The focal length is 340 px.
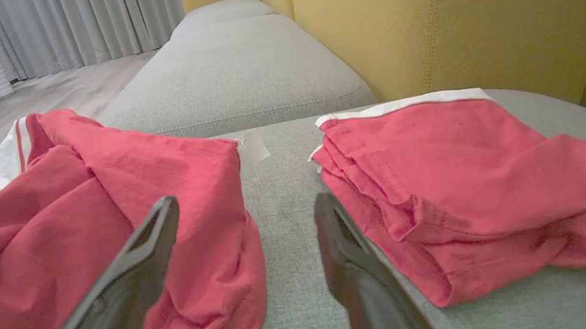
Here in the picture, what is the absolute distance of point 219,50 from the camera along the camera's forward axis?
90.3 centimetres

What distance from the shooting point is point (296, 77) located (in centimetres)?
62.6

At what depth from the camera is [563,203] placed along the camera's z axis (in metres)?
0.186

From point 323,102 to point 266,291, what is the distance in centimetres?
43.9

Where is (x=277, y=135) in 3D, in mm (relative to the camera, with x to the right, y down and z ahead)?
(-19, -33, 384)

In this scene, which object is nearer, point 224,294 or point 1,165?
point 224,294

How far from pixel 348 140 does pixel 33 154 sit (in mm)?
250

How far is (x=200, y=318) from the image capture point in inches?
6.29

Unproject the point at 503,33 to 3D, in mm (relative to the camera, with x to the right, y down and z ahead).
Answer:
(299, -188, 533)

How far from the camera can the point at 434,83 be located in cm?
57.4

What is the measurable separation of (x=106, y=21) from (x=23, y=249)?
12.101ft

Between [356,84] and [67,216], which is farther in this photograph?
[356,84]

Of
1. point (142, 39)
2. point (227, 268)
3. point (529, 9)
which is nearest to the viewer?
point (227, 268)

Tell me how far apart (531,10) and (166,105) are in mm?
580

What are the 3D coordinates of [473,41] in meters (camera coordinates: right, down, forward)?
(0.260, -0.178, 0.536)

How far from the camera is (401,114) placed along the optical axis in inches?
11.05

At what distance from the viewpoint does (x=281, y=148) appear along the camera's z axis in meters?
0.346

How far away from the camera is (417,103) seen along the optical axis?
0.293m

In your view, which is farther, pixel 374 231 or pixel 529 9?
pixel 529 9

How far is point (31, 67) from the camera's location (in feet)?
10.153

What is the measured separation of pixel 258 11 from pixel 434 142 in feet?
5.367

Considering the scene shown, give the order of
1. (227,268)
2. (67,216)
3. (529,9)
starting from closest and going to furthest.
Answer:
(67,216) < (227,268) < (529,9)

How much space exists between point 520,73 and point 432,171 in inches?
18.41
